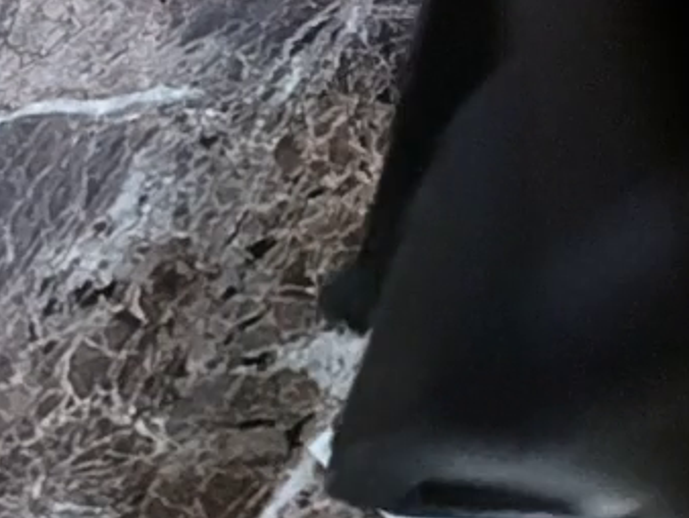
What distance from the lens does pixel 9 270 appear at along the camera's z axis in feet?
0.402

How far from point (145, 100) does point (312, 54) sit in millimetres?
35

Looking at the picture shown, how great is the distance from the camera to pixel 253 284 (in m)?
0.127

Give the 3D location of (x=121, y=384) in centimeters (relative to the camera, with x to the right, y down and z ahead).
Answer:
(-4.0, 2.2, 12.1)

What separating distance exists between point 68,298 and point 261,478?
48 millimetres

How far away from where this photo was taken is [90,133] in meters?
0.130

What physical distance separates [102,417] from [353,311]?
0.163ft

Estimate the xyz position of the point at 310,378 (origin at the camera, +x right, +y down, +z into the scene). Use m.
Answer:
(-0.006, 0.021, 0.124)

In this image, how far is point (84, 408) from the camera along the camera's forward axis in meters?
0.119

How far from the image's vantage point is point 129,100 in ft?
0.432

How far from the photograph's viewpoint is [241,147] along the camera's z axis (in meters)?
0.132

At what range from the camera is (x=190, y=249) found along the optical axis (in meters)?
0.127

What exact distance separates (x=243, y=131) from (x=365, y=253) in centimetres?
3.4

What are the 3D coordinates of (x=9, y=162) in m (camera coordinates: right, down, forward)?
(-0.066, -0.019, 0.127)

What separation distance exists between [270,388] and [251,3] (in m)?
0.078

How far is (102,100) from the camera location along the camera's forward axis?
0.431ft

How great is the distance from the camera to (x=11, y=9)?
134 millimetres
